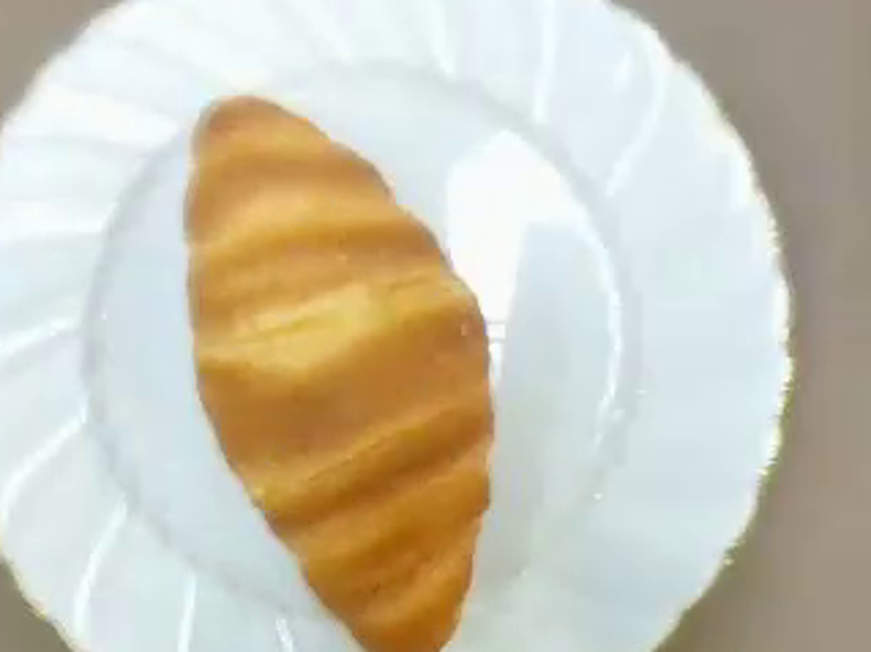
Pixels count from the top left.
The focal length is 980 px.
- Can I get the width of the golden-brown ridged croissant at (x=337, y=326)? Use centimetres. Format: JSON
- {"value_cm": 6.4}
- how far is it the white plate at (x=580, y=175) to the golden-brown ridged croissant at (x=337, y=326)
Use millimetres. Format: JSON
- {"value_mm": 80}
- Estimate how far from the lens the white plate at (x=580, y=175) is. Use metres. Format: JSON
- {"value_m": 0.240}
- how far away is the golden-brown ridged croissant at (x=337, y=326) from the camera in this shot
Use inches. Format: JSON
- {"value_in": 8.3}
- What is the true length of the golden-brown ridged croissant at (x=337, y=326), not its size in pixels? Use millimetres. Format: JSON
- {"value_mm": 125}
